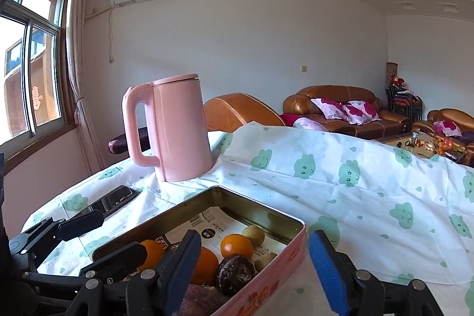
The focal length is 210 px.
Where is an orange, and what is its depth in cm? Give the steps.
Position in the image: (235, 243)
Endpoints: (220, 245), (253, 246)
Span in the image = √((253 − 220)² + (246 − 245)²) = 33 px
True span ≈ 3.6 cm
Depth = focal length × true span / span in the image = 210 × 3.6 / 33 = 22.9 cm
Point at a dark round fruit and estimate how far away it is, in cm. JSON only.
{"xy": [235, 271], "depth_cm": 16.9}
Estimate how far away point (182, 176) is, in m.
0.409
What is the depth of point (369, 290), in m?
0.063
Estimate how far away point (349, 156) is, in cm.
37.5
